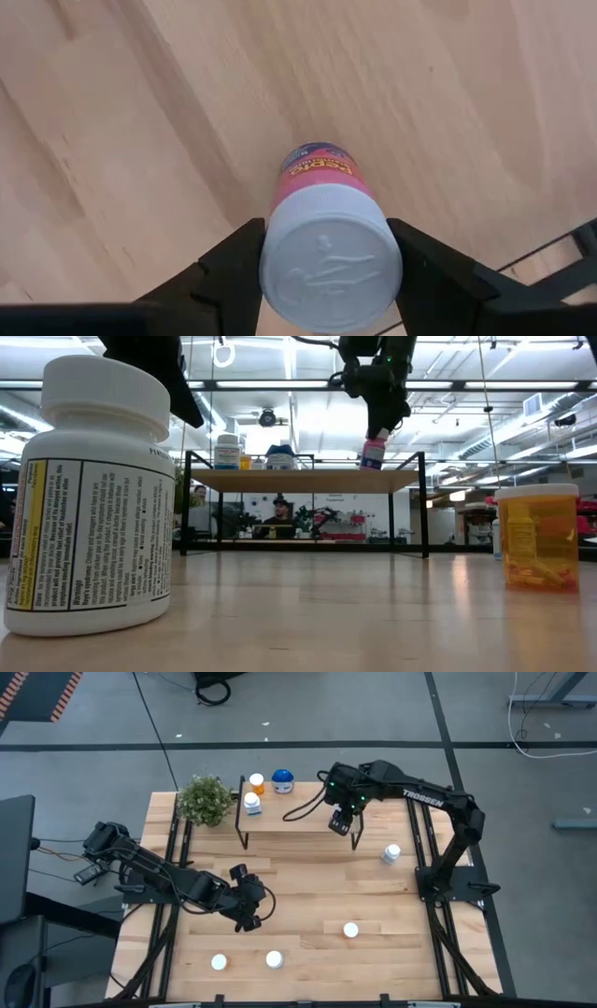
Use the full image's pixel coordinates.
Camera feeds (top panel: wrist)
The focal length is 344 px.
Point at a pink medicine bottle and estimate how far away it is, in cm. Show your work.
Pixel: (320, 229)
Endpoints: (268, 227), (400, 252)
Apparent size = sqrt((400 - 268)^2 + (252 - 227)^2) = 134 px
Physical size ≈ 3.4 cm
Depth = focal length * physical size / apparent size = 344 * 3.4 / 134 = 8.7 cm
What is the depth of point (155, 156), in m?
0.31
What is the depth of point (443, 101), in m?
0.17
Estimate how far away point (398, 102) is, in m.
0.17
